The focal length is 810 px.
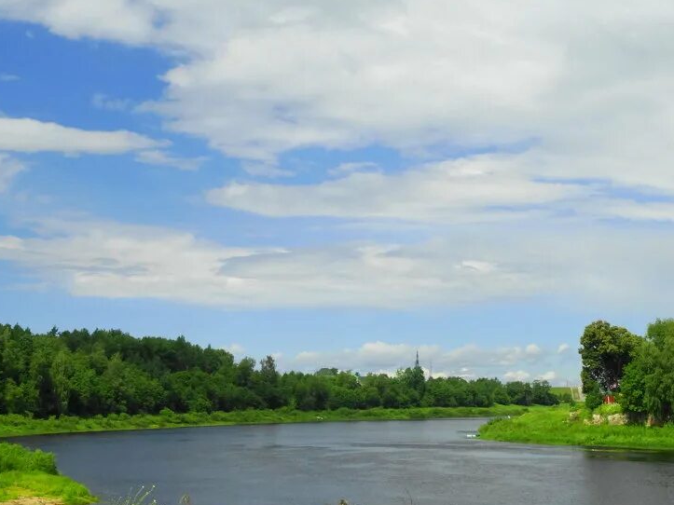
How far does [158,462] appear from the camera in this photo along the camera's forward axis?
79.8 meters

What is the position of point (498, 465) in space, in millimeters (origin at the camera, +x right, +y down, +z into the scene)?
(15002, 19861, 77473)

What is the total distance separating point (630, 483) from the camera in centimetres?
6078

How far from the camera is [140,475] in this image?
65.9 metres

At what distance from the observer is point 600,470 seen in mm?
70746

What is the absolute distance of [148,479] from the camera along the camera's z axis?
6321cm

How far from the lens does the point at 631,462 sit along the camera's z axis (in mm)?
76203

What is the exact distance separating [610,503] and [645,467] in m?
22.5

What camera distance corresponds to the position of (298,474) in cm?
6866

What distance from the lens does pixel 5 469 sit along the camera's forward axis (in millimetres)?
51981

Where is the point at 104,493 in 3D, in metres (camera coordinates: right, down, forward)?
(-15.13, 15.66, 53.04)

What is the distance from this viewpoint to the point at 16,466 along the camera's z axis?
52.2m

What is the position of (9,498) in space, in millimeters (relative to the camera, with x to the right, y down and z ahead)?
(-19062, 14336, 47233)
